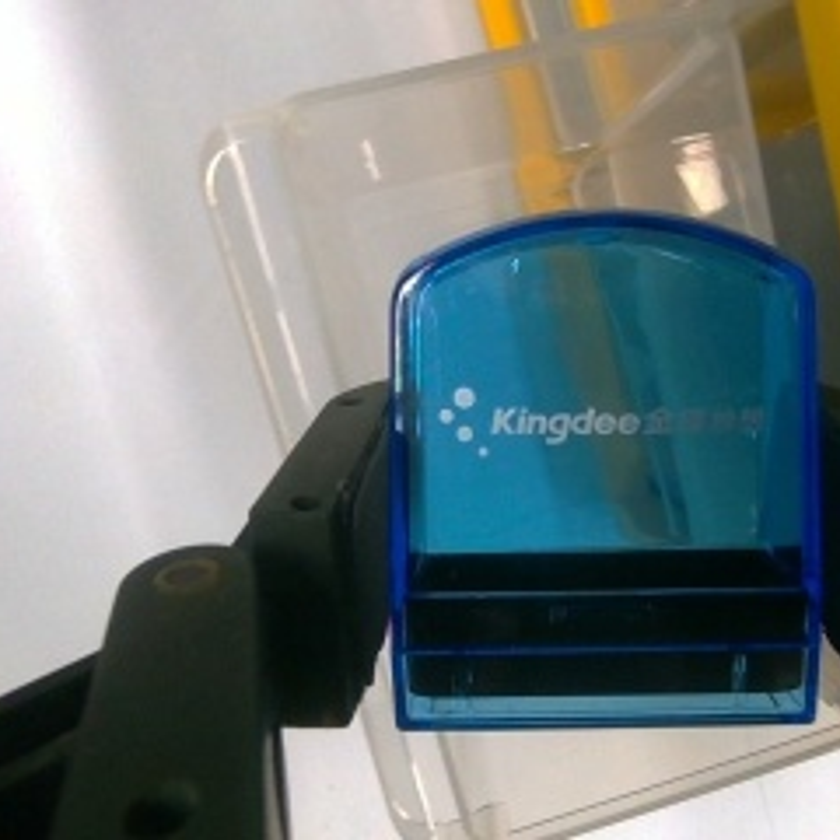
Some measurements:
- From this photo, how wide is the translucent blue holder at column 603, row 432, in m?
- The translucent blue holder at column 603, row 432 has a width of 0.049 meters.
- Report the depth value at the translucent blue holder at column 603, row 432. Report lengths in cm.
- The camera is separated from the translucent blue holder at column 603, row 432 by 8.7 centimeters.
